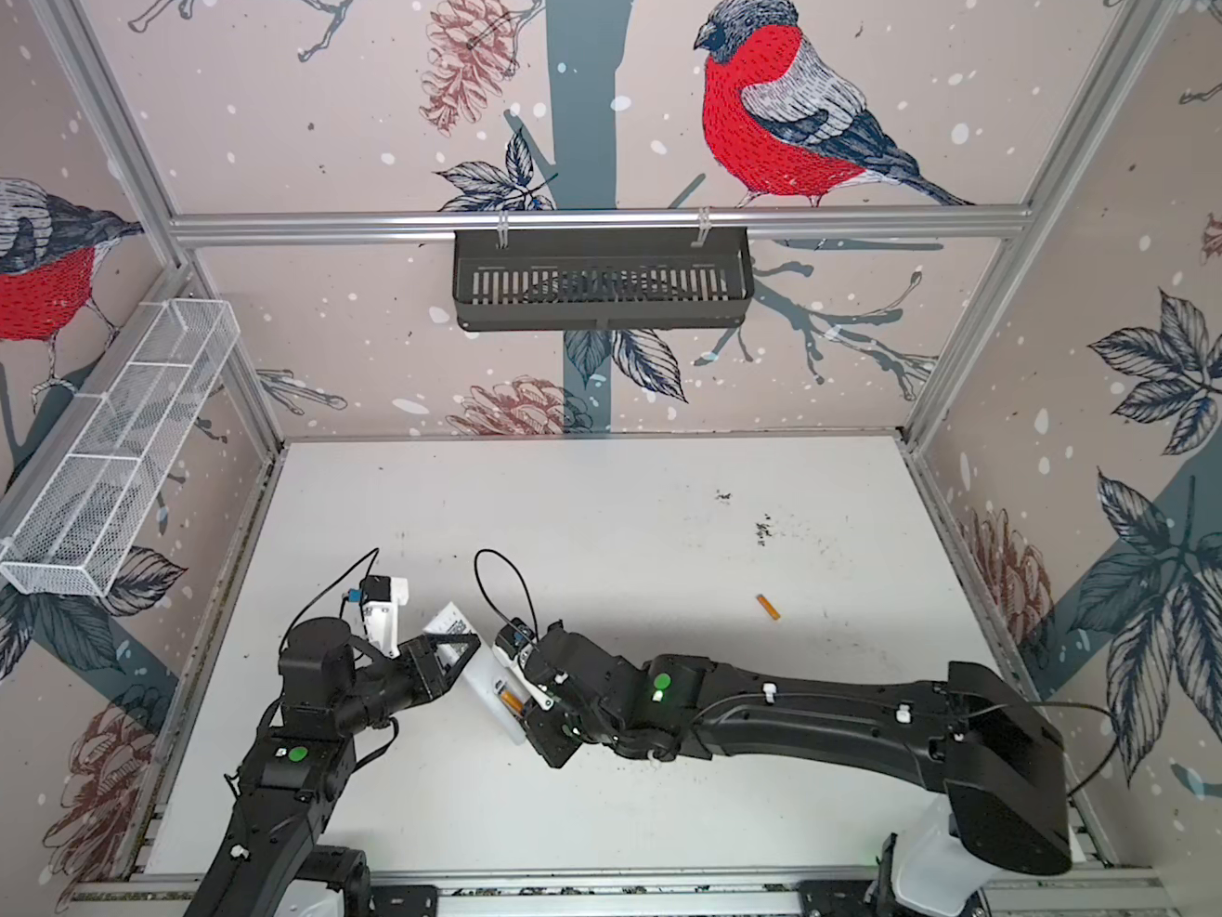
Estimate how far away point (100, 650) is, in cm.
84.7
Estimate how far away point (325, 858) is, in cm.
67.1
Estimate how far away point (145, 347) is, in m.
0.872
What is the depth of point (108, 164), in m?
0.877
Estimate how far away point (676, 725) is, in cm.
54.6
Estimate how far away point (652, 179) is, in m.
0.951
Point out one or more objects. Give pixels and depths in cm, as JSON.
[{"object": "aluminium top crossbar", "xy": [693, 225], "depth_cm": 94.2}, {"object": "white wire mesh basket", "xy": [124, 434], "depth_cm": 82.7}]
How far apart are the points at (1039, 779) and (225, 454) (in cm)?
117.1
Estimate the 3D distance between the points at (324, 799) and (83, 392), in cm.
56.7
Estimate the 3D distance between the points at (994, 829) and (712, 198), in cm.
83.4
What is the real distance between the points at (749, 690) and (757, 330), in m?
0.764
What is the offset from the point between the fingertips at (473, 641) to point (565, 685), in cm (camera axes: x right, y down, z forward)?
10.7, -0.6, -20.3
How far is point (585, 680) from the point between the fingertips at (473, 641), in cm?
23.6
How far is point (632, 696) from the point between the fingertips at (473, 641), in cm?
24.5
